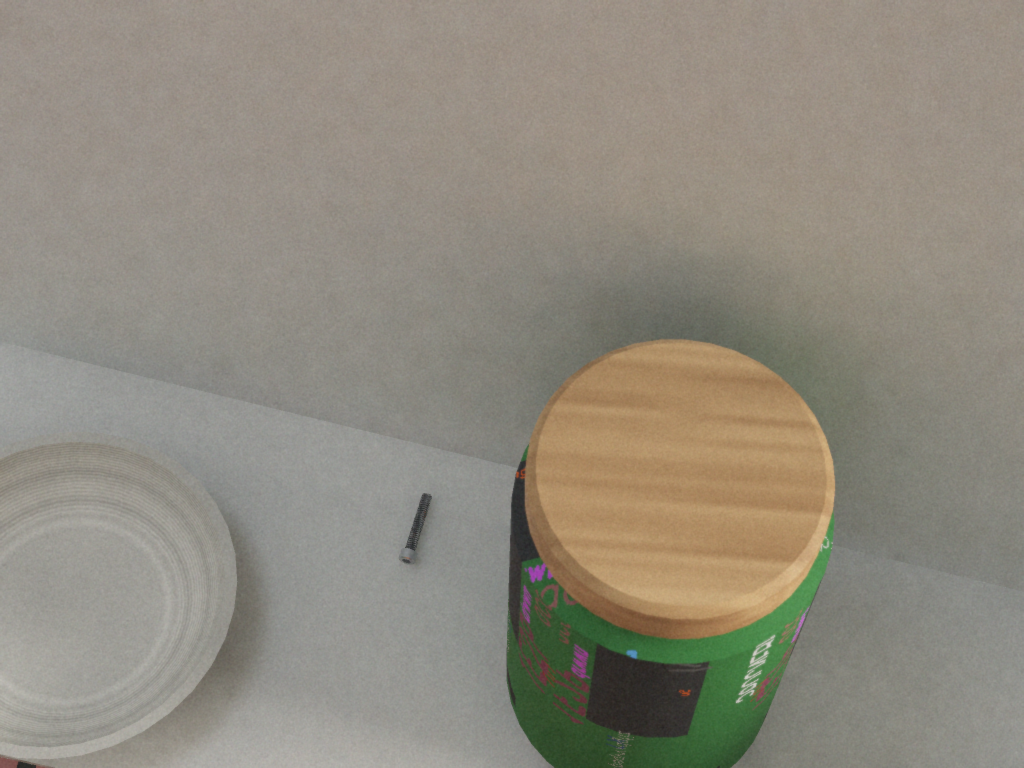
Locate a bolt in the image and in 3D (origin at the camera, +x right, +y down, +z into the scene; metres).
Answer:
(415, 531), at (-0.026, 0.040, 0.516)

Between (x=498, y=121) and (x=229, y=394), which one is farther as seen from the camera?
(x=229, y=394)

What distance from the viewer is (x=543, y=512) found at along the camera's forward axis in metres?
0.386

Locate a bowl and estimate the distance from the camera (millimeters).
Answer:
(103, 591), 506 millimeters

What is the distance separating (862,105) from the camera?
1.165 feet

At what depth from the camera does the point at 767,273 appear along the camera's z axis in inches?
16.23

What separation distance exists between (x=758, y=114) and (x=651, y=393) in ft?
0.214

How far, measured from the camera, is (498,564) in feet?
1.692

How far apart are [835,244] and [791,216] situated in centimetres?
1.2

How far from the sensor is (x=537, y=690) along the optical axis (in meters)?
0.448

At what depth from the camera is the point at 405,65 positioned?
15.01 inches

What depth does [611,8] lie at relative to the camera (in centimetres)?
35.0

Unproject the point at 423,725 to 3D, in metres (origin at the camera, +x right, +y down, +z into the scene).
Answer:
(-0.023, 0.088, 0.494)

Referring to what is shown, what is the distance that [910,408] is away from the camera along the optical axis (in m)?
0.446

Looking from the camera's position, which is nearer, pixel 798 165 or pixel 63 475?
pixel 798 165

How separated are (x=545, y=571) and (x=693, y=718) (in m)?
0.056

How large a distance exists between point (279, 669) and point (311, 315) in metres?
0.094

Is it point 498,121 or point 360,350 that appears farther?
point 360,350

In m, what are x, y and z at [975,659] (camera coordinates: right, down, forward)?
(0.122, 0.072, 0.505)
